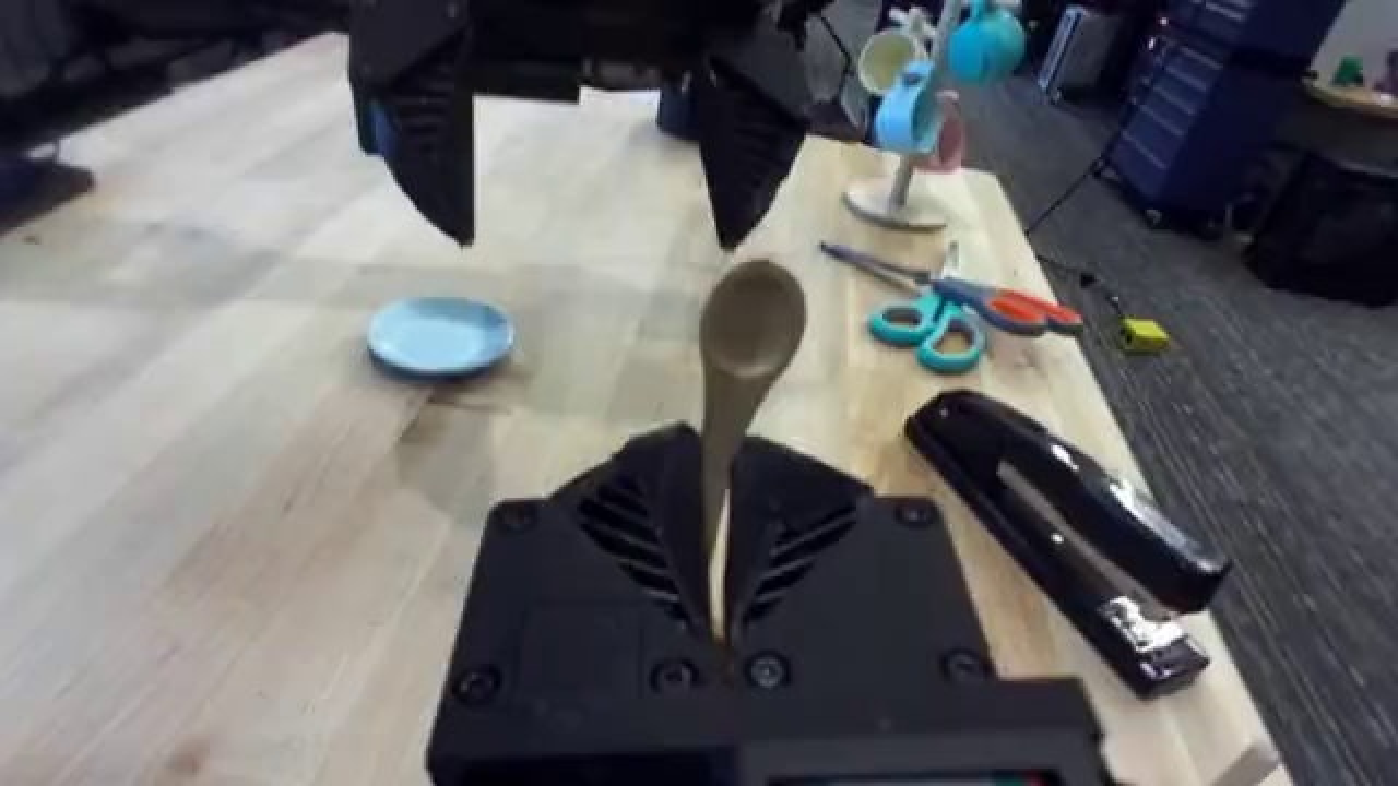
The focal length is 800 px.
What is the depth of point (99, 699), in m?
0.267
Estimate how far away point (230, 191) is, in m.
0.567
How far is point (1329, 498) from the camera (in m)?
2.045
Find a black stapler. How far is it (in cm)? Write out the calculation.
Location: (1060, 511)
Edges: (1027, 570), (1126, 481)
Apparent span = √((1126 − 1027)² + (570 − 481)²) = 133 px
Physical span ≈ 6.4 cm
Depth = focal length × physical span / apparent span = 800 × 6.4 / 133 = 38.5 cm
